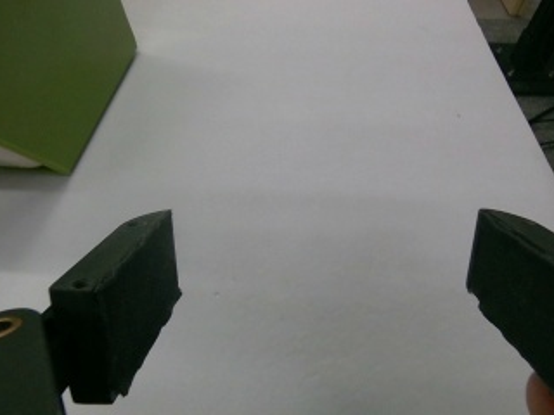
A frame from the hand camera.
[INFO] the surface at 92,28 z distance from camera: 8.5 inches
[INFO] the surface at 251,275 distance from viewpoint: 6.6 inches
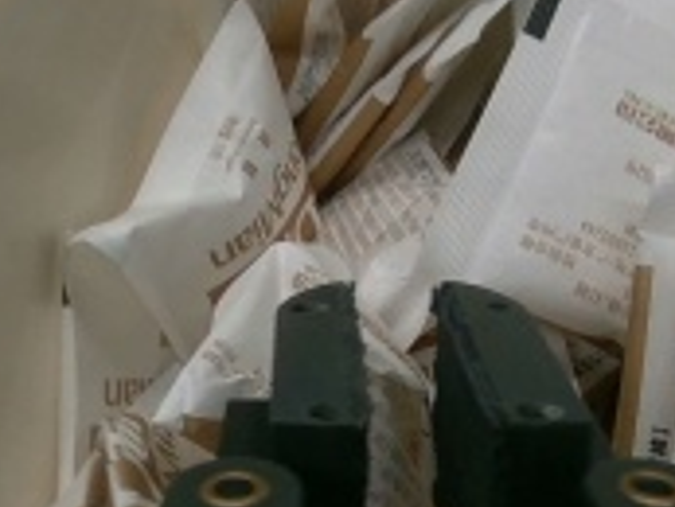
[INFO] the surface at 446,165 z distance from camera: 6.2 inches
[INFO] the surface at 165,454 distance from viewpoint: 3.6 inches
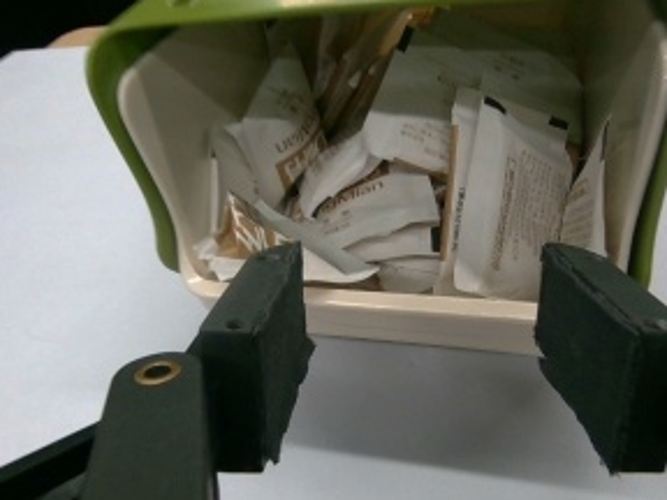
[INFO] the surface at 624,184 z distance from camera: 4.4 inches
[INFO] the surface at 411,436 distance from viewpoint: 6.9 inches
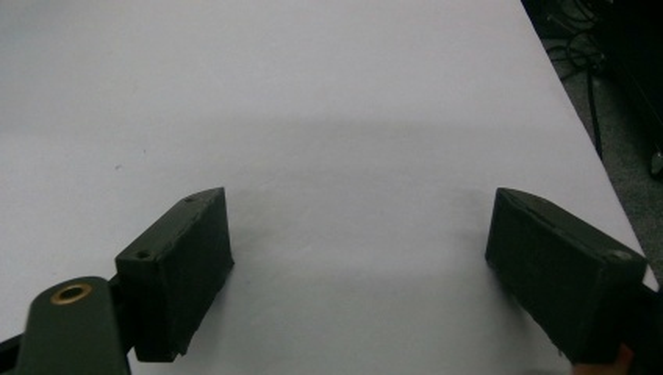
[INFO] the surface at 282,199 z distance from camera: 4.4 inches
[INFO] the surface at 533,130 distance from viewpoint: 5.1 inches
